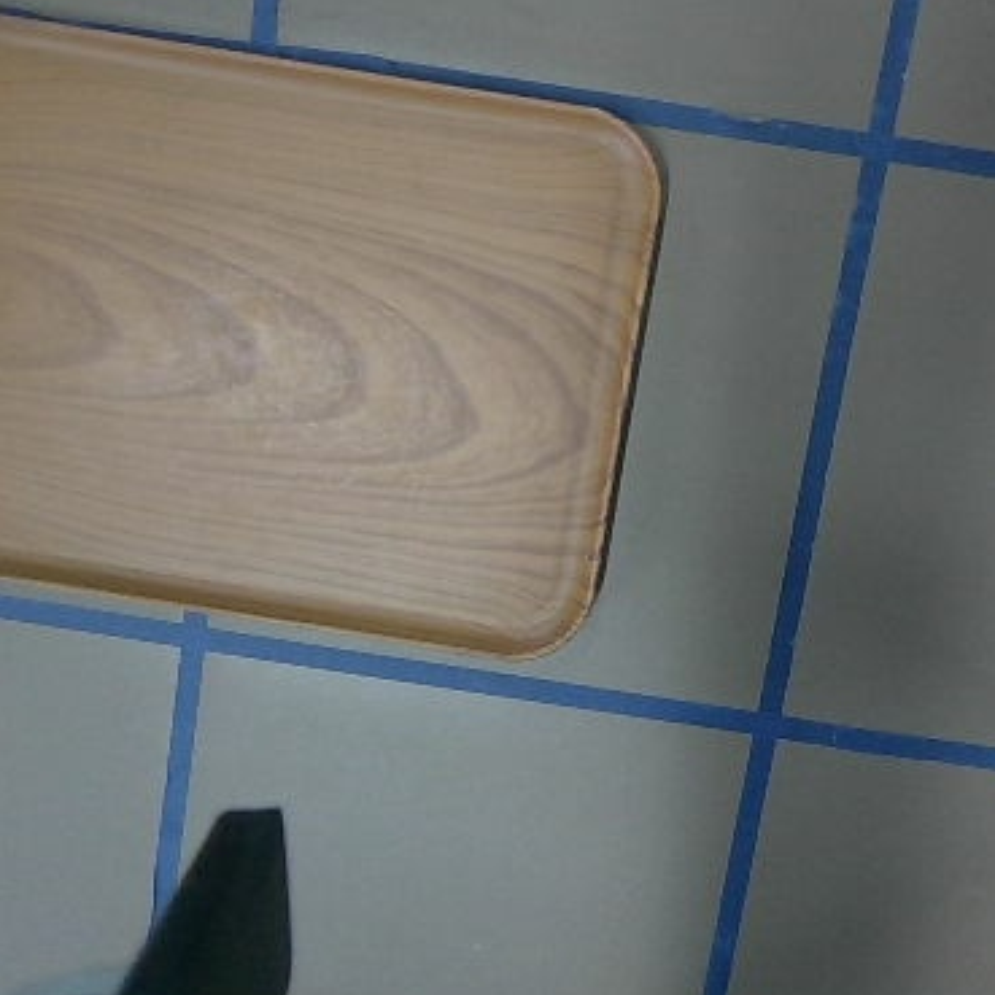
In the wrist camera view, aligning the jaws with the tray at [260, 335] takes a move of 137 millimeters to the left and 39 millimeters up.
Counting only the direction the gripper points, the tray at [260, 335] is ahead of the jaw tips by 351 millimeters.
